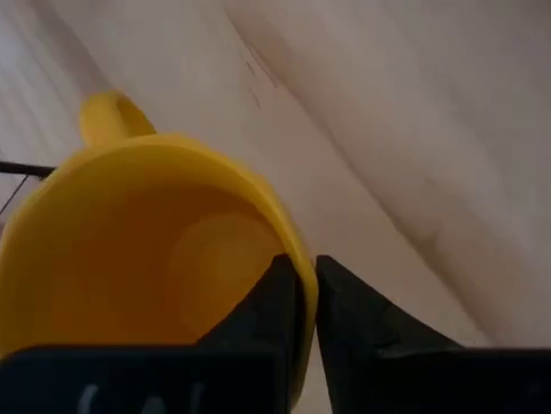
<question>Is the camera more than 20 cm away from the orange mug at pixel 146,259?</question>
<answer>no</answer>
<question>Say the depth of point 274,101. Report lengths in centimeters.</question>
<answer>I'd say 25.5 cm.</answer>
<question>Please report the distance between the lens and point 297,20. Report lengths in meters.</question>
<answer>Estimated at 0.251 m.</answer>
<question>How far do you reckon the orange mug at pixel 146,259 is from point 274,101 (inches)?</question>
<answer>It's about 6.3 in.</answer>
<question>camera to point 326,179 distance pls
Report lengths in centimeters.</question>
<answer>About 24.0 cm from the camera.</answer>
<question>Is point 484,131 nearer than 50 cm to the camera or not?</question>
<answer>yes</answer>
